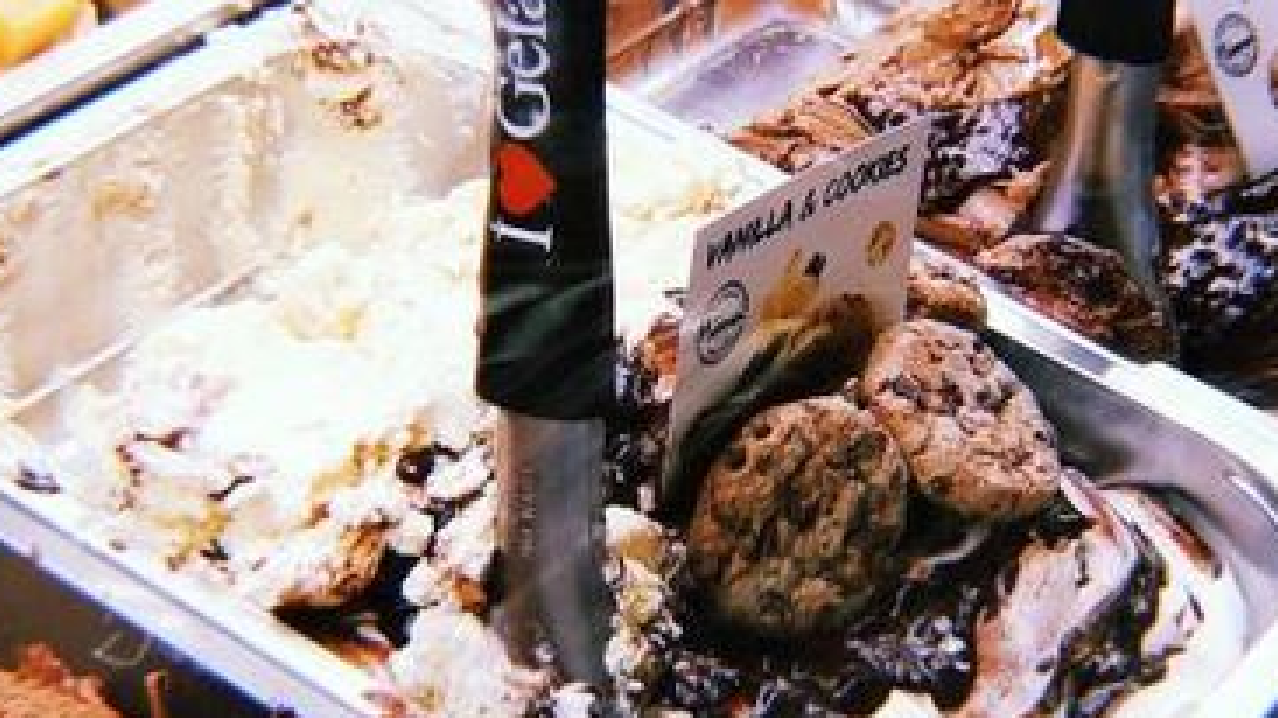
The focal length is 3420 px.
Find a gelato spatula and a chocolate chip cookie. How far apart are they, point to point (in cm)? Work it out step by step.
Gelato spatula: pixel (547, 229), depth ≈ 59.0 cm
Chocolate chip cookie: pixel (800, 520), depth ≈ 68.7 cm
Gap across the image ≈ 7.4 cm
Depth gap = 68.7 - 59.0 = 9.7 cm
Straight-line distance = √(gap across the image² + depth gap²) = √(7.4² + 9.7²) = 12.2 cm
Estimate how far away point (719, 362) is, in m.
0.68
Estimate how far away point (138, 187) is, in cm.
81.8
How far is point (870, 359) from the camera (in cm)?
71.7
